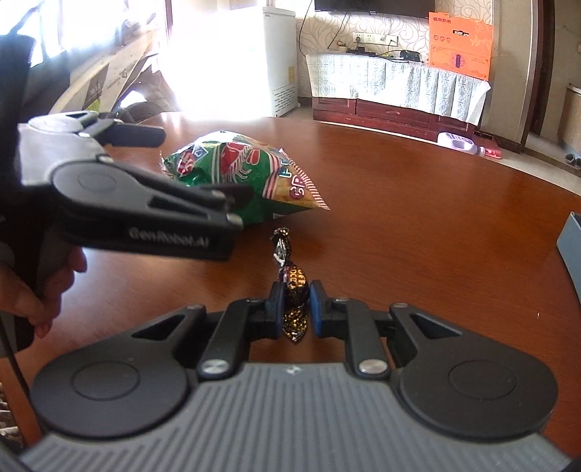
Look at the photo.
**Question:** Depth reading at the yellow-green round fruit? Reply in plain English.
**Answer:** This image doesn't seem to have a yellow-green round fruit in it.

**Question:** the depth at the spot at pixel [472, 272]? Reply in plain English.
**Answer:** Close to 17.8 cm.

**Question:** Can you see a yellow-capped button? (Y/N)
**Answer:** N

